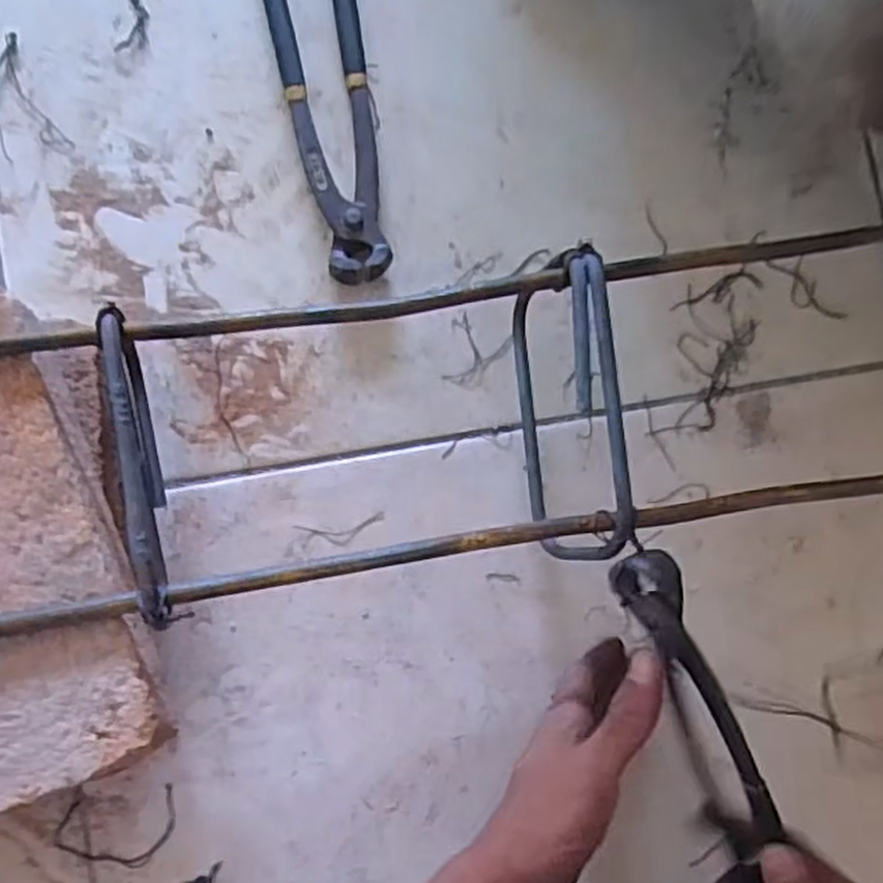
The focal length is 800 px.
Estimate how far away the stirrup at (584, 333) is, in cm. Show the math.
Opposite edges: (553, 259), (590, 562)
True span ≈ 15.0 cm
Span in pixels = √((590 − 553)² + (562 − 259)²) = 305 px
Distance = focal length × true span / span in pixels = 800 × 15.0 / 305 = 39.3 cm
